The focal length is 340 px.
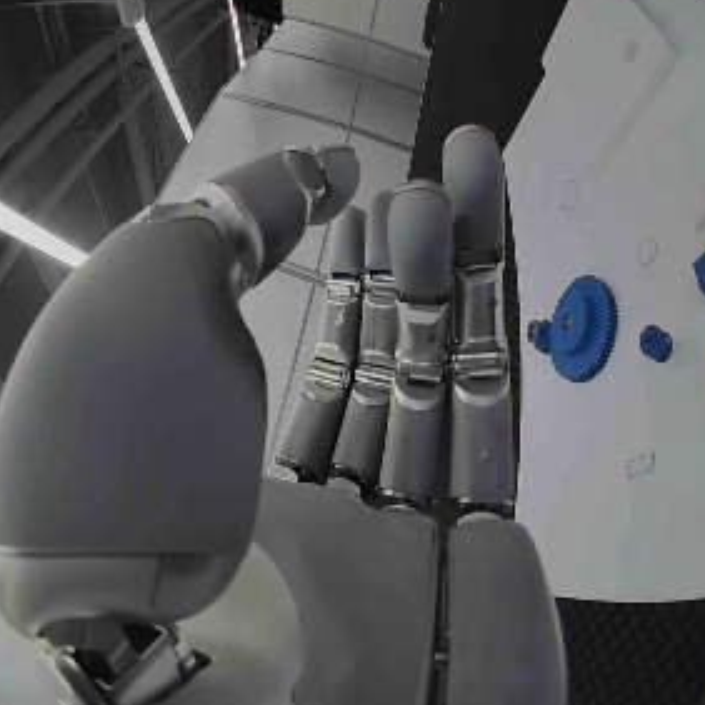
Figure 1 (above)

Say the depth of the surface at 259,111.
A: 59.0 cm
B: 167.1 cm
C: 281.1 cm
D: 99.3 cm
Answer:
B
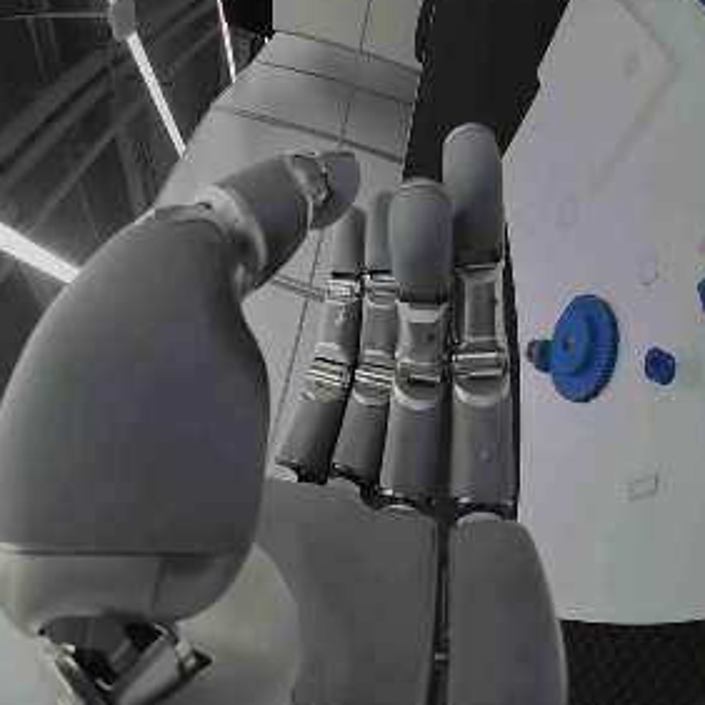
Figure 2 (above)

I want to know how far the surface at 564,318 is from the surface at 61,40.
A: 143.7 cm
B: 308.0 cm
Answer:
B
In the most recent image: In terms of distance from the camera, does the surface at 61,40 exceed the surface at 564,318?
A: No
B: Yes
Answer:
B
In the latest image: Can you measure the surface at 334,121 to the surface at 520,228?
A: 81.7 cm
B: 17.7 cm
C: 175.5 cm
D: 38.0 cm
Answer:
C
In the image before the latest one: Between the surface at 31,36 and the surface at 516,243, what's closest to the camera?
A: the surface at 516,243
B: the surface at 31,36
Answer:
A
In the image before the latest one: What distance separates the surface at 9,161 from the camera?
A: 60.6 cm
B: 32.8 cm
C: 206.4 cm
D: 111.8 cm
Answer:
D
